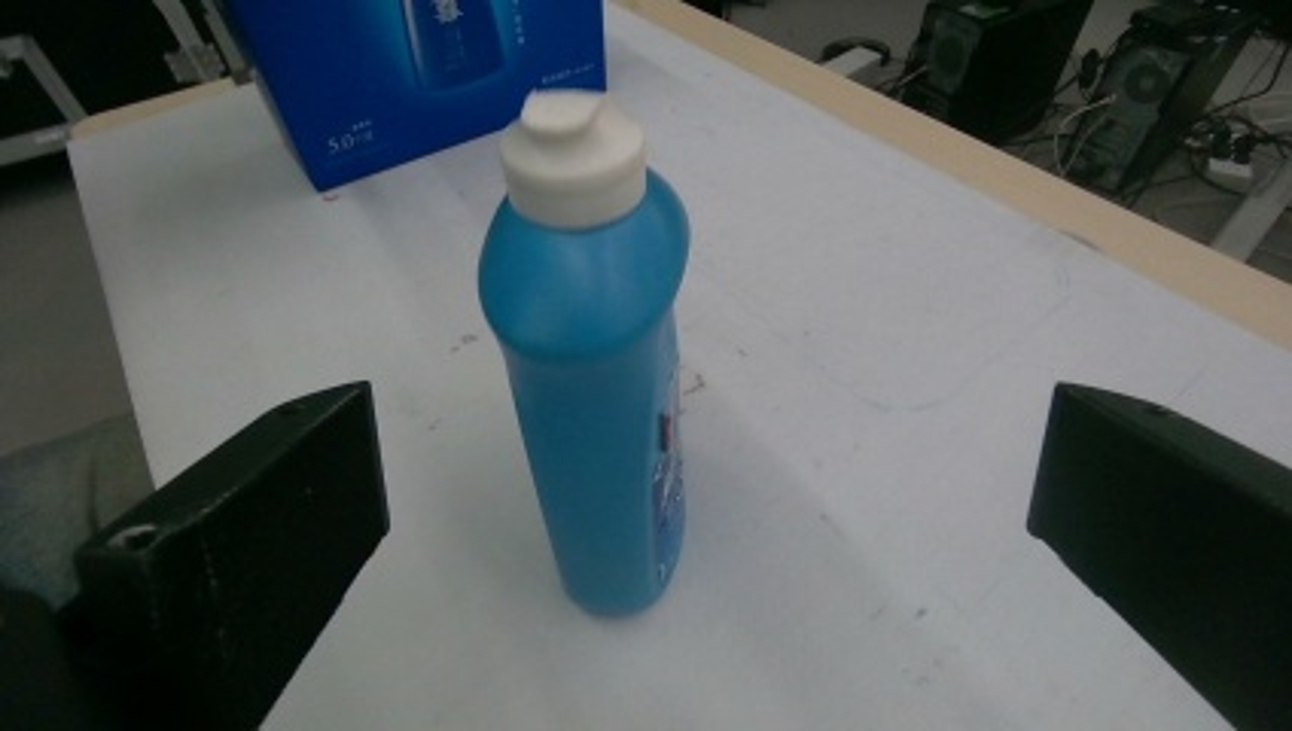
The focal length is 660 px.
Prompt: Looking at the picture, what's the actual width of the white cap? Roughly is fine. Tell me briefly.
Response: Probably around 30 mm.

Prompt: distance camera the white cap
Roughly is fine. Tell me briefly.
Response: 134 mm.

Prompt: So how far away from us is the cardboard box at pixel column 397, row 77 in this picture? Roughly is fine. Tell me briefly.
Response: Roughly 451 mm.

